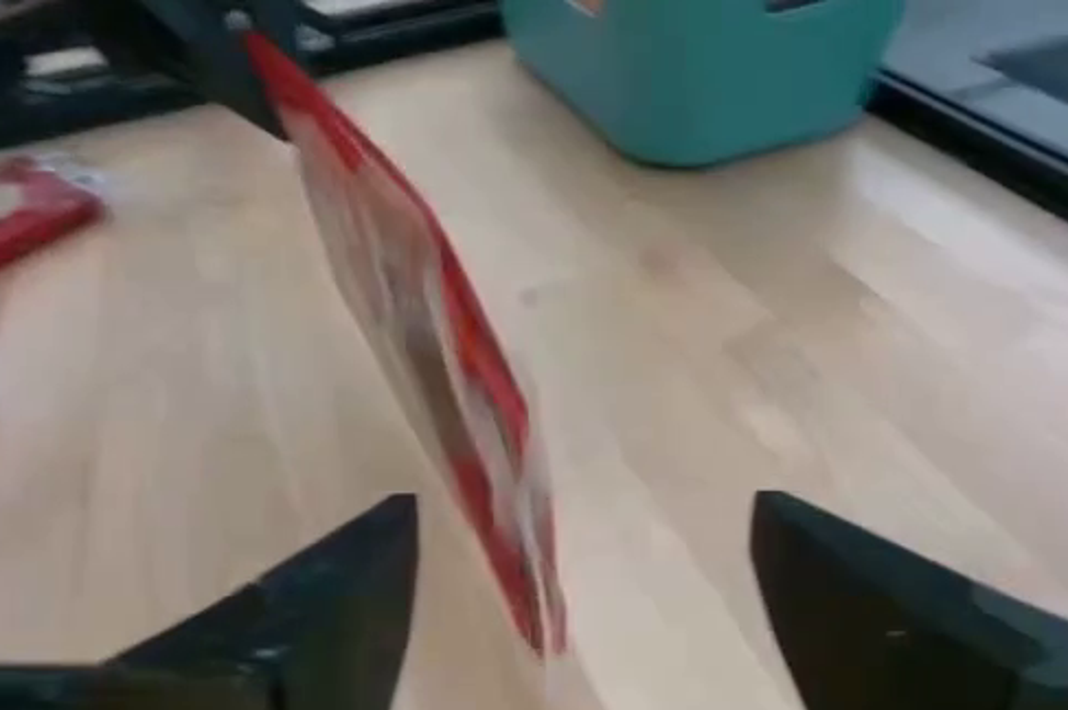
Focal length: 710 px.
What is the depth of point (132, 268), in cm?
36.3
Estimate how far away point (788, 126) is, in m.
0.379
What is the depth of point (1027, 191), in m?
0.346
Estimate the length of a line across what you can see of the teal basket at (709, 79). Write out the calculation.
Actual size ≈ 17.9 cm
Edges: (549, 83), (869, 83)
Apparent size = 869 − 549 = 320 px
